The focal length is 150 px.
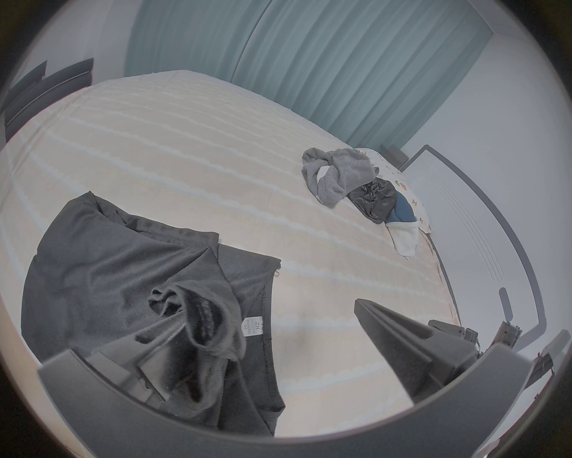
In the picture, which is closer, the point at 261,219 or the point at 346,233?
the point at 261,219

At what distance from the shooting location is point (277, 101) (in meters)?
1.098

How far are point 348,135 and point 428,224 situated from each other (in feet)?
3.472

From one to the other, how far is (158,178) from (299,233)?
0.805ft

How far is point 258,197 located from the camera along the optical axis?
26.5 centimetres

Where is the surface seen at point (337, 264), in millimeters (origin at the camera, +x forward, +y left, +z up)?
(263, -91, -62)

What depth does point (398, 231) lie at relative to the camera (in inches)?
16.74

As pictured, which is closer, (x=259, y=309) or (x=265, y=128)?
(x=259, y=309)

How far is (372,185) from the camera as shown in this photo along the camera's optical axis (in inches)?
16.80

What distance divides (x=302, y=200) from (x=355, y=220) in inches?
6.51

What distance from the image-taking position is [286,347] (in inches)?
5.94

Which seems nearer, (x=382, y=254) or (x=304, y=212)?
(x=304, y=212)

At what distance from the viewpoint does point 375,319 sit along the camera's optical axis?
6.7 centimetres

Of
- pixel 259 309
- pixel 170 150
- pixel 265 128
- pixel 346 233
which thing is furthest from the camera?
pixel 265 128

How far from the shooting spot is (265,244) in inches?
8.58

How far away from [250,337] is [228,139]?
396mm

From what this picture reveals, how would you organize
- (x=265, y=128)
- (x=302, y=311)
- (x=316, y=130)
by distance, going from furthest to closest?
(x=316, y=130), (x=265, y=128), (x=302, y=311)

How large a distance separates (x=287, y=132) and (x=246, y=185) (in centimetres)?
42.1

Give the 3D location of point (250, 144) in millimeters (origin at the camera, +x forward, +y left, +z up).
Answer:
(362, 91, 220)

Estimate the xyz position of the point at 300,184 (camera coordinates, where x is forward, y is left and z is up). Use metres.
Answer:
(0.355, -0.035, 0.107)

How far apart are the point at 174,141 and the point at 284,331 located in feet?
1.261

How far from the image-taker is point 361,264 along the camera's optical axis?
296 millimetres

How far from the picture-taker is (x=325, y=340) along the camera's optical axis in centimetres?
17.5
